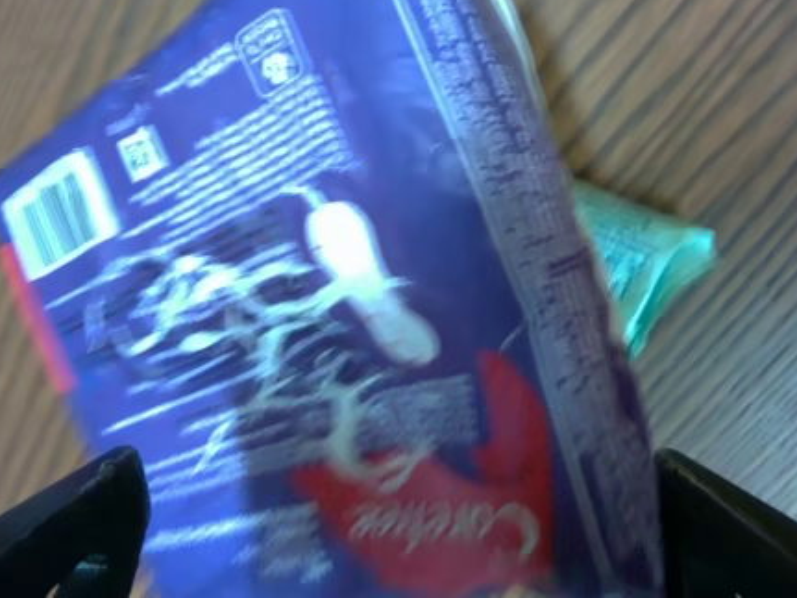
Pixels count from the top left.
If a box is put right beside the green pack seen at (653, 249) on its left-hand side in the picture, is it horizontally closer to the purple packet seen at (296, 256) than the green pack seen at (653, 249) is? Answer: Yes.
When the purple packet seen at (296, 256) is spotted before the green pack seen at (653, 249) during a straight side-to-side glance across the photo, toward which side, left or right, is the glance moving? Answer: Right.
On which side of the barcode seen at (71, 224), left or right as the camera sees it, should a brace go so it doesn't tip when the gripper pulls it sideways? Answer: Right.
